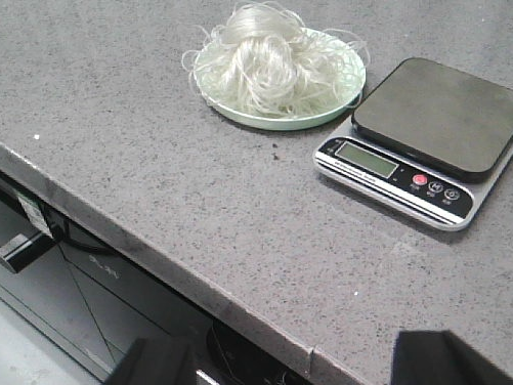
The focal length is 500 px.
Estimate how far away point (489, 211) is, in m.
0.446
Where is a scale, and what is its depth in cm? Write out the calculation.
Pixel: (425, 147)
Edges: (361, 103), (500, 173)
Span in the image = sqrt((500 - 361)^2 + (173 - 103)^2) = 156 px
Actual span: about 14.1 cm
Depth = focal length * actual span / span in the image = 500 * 14.1 / 156 = 45.2 cm
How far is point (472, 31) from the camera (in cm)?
65.4
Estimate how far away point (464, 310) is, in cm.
37.8
